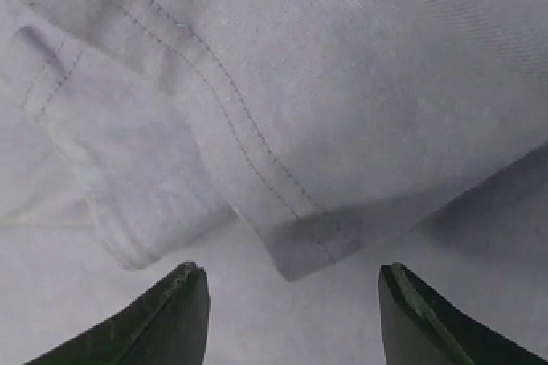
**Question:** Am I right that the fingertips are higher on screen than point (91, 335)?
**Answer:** yes

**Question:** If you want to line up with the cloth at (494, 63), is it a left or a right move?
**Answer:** right

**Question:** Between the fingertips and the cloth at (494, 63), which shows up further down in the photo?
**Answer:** the fingertips

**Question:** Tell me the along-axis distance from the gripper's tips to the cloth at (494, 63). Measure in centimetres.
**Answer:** around 1.3 cm

